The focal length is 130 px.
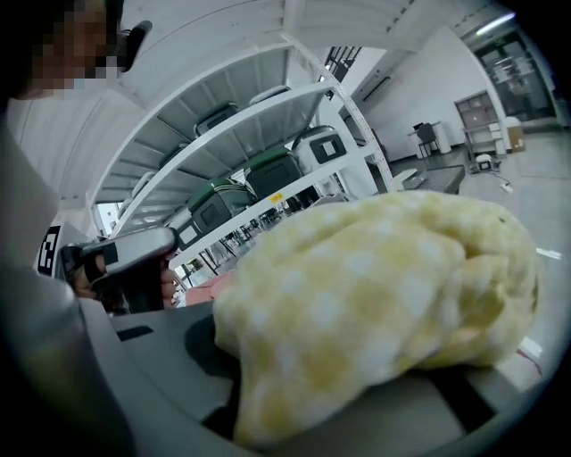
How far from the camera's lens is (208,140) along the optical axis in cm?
50.4

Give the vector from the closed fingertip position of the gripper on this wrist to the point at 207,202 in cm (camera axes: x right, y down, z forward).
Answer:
(-39.3, -17.4, 51.6)

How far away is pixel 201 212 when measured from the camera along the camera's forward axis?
0.651 metres

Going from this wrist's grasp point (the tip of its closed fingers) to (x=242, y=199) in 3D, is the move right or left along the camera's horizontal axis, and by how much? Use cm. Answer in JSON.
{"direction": "left", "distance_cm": 22.1}

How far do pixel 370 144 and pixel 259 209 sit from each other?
0.647m

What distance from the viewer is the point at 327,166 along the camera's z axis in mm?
565

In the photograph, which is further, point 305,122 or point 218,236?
point 305,122

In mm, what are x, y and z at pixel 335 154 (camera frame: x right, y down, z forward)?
(286, -416, 710)

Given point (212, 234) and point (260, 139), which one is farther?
point (260, 139)

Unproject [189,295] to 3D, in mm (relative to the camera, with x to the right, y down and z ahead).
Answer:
(-428, 311, 482)

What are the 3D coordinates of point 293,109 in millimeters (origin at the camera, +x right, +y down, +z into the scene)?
(41, -695, 653)

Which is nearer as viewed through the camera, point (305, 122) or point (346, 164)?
point (346, 164)

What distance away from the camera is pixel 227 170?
104.2 cm

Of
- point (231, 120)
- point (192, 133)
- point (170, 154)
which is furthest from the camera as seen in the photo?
point (192, 133)

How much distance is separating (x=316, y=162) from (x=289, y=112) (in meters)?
0.364

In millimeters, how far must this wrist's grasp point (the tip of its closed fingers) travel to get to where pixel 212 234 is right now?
575

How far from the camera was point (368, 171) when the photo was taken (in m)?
1.014

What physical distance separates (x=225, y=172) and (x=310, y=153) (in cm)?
76.7

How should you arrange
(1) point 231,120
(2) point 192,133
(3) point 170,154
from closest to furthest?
(1) point 231,120 → (3) point 170,154 → (2) point 192,133

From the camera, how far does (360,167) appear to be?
3.308 feet

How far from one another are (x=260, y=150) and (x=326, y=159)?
23.88 inches

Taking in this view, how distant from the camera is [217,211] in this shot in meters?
0.634

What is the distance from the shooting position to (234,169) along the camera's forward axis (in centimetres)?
107.4

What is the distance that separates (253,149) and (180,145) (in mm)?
517

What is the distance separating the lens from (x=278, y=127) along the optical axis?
2.623 ft

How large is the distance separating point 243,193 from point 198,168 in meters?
0.376
